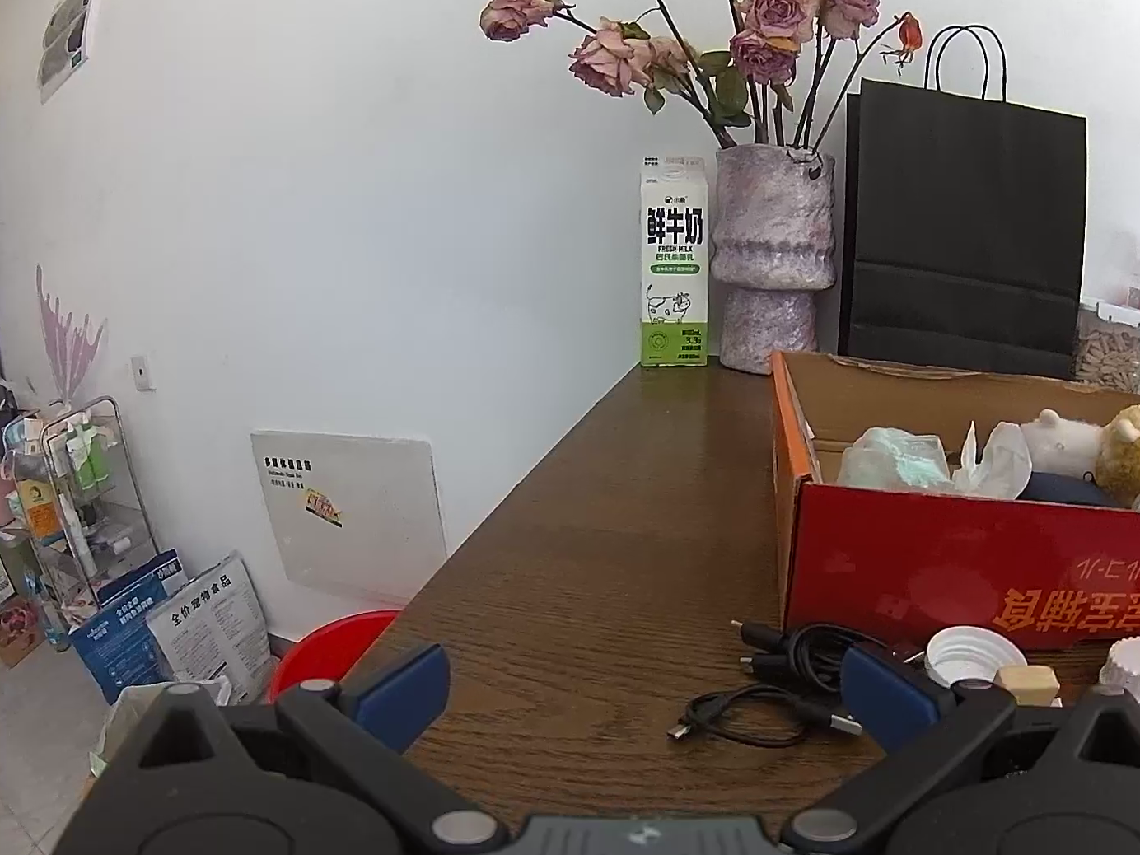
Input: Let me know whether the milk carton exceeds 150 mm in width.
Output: No
